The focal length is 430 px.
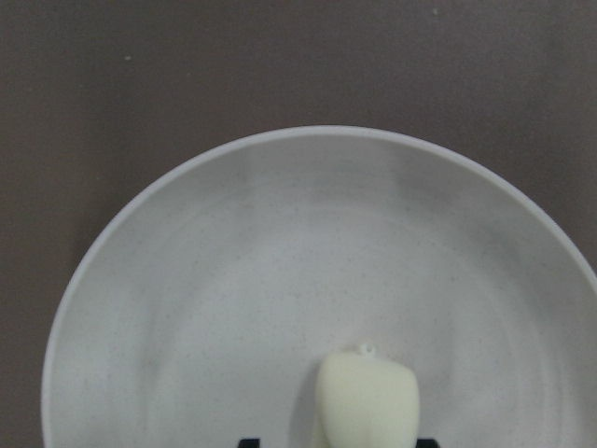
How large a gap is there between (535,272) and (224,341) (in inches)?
4.55

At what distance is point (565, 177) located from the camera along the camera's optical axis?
0.157m

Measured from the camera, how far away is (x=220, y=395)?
0.558 feet

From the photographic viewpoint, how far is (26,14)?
0.173 meters

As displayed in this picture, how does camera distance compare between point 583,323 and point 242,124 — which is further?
point 242,124

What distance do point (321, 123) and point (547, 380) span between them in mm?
124

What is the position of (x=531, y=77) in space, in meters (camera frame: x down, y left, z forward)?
(-0.053, -0.084, 0.157)

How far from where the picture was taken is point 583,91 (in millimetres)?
155

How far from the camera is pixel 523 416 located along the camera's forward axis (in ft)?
0.517

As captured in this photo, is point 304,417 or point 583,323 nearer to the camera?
point 583,323

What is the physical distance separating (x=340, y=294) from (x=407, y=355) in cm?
3.4

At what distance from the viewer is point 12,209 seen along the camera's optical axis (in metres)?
0.178

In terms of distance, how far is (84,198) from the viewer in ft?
0.573

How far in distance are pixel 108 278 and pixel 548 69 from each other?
0.176 m

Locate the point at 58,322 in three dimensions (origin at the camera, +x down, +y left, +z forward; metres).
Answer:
(0.034, 0.083, 0.148)

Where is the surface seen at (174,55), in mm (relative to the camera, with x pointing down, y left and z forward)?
(-65, 49, 168)

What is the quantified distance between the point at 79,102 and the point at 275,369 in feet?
0.432

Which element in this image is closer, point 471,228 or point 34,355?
point 471,228

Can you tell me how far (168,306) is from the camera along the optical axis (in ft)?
0.548

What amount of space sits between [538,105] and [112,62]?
0.163 m

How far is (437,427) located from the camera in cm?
16.3
